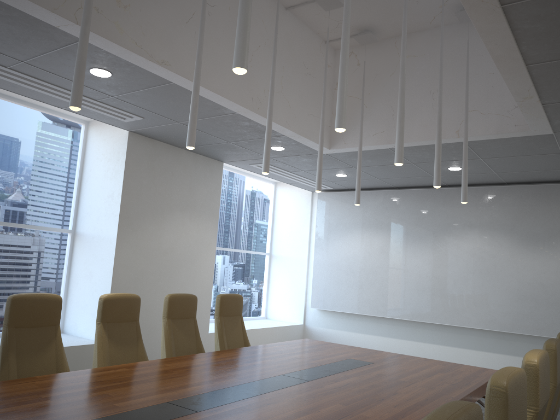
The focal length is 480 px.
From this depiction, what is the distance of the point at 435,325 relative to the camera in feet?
29.2

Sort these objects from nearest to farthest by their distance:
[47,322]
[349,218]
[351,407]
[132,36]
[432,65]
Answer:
[351,407] → [47,322] → [132,36] → [432,65] → [349,218]

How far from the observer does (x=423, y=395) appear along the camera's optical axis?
3.54 meters

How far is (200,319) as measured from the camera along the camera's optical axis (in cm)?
789

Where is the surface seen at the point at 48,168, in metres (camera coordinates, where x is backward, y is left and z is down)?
(-6.90, 3.29, -0.59)

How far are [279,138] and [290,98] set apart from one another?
2.15ft

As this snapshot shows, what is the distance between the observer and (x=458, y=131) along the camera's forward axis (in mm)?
5955

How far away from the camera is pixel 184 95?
17.1 feet

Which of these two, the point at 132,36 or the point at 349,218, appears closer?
the point at 132,36

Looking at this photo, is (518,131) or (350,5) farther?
(518,131)

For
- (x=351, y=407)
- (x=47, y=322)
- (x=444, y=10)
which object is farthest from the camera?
(x=444, y=10)

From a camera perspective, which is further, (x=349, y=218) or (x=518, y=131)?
(x=349, y=218)

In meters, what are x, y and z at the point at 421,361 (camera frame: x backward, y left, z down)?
(-5.04, -1.48, 1.57)

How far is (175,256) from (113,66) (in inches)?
141

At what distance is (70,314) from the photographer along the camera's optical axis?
6.95 m

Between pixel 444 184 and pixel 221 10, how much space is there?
548cm

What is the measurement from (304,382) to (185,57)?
10.3 feet

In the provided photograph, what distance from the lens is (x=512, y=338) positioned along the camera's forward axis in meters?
8.16

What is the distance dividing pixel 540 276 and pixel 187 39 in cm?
661

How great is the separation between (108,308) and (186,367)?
99 cm

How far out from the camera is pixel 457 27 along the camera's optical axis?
242 inches

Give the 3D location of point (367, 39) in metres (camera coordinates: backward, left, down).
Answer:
(-6.53, -1.18, -2.29)

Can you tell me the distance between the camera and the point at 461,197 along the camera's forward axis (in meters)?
5.50
